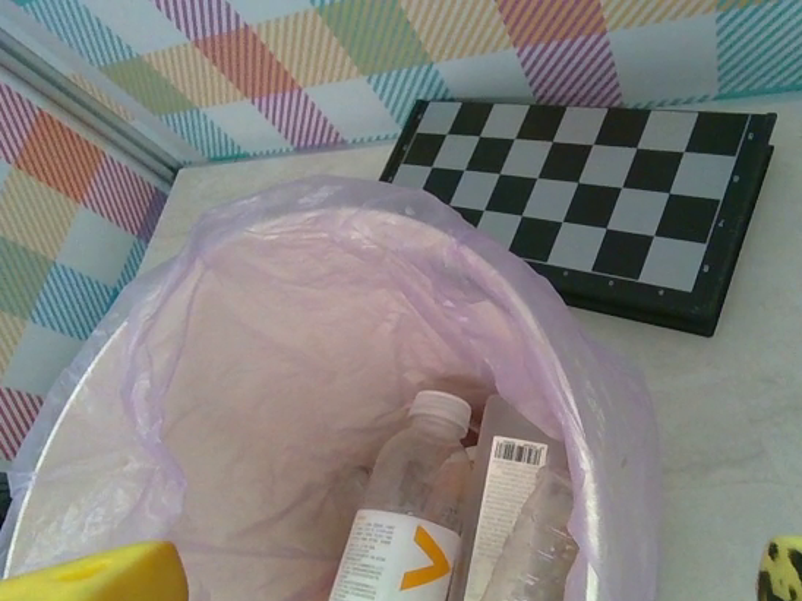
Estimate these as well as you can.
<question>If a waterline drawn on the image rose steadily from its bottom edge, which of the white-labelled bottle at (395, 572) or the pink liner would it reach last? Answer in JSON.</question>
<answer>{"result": "the pink liner"}</answer>
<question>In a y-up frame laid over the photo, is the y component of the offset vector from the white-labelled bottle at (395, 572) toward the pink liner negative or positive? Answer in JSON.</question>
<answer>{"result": "positive"}</answer>
